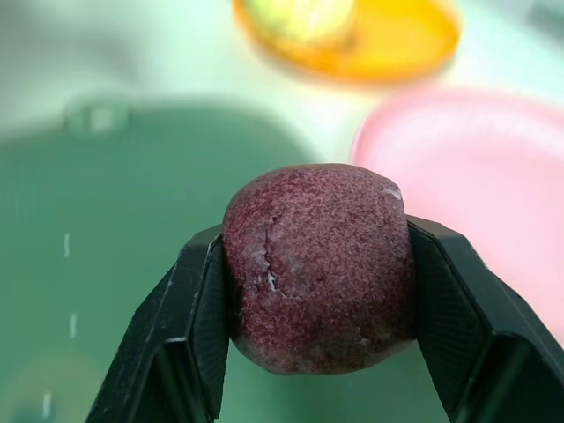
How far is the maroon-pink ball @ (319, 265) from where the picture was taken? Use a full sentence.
The scene depth at the maroon-pink ball @ (319, 265) is 7.3 centimetres.
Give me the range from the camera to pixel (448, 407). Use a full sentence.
Pixel (448, 407) sits 6.7 centimetres from the camera.
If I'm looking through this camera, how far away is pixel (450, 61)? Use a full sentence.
From where the picture was taken, pixel (450, 61) is about 30.8 centimetres away.
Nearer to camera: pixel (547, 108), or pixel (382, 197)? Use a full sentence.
When pixel (547, 108) and pixel (382, 197) are compared by distance to the camera, the closer is pixel (382, 197).
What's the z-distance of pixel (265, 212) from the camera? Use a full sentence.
The depth of pixel (265, 212) is 7.9 centimetres.
